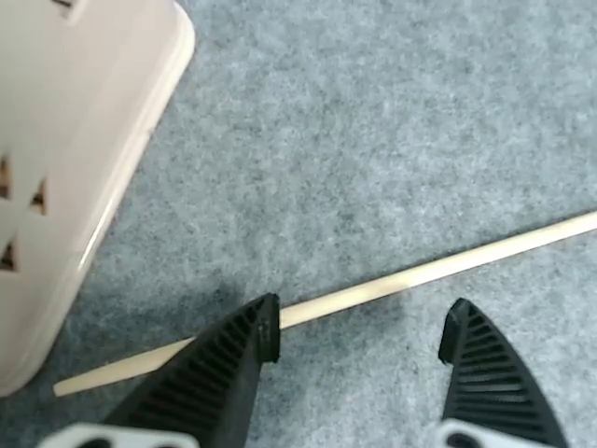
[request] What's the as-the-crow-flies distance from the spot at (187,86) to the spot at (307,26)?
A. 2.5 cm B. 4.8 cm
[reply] B
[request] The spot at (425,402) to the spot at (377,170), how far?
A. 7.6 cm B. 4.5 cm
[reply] A
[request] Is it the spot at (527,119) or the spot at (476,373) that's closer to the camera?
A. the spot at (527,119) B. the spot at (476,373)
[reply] B
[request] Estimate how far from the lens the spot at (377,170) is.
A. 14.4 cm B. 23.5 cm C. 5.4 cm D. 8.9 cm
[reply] A
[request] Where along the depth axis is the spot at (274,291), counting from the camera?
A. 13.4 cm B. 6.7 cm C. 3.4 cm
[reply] A
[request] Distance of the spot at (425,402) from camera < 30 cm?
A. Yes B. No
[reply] A
